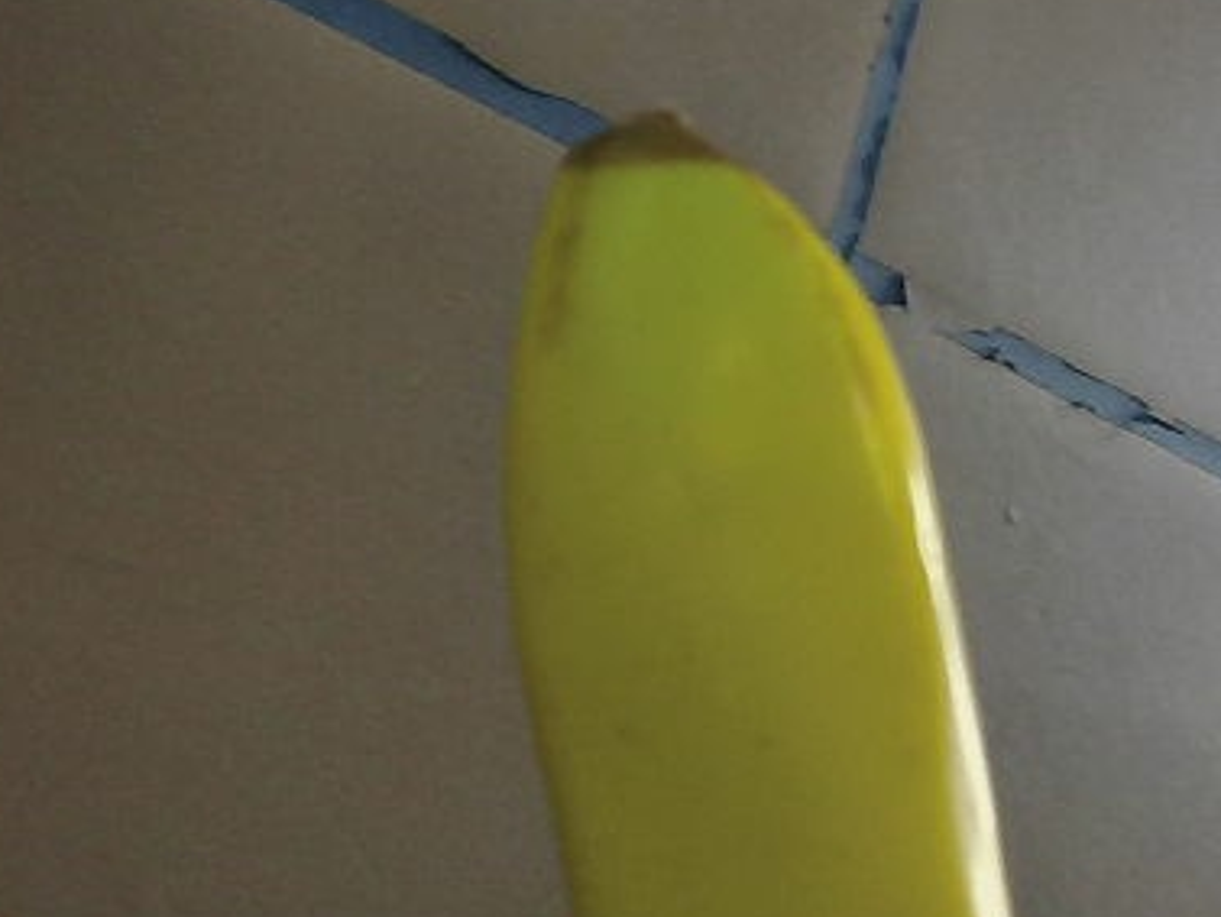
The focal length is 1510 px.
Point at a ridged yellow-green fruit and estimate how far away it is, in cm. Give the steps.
Position in the image: (730, 591)
Edge pixels: (518, 625), (941, 544)
Span in pixels = sqrt((941 - 518)**2 + (625 - 544)**2) = 431 px
Physical span ~ 3.3 cm
Depth = focal length * physical span / span in pixels = 1510 * 3.3 / 431 = 11.6 cm
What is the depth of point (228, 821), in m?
0.281
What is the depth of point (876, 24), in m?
0.379
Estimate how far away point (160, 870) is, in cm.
27.4
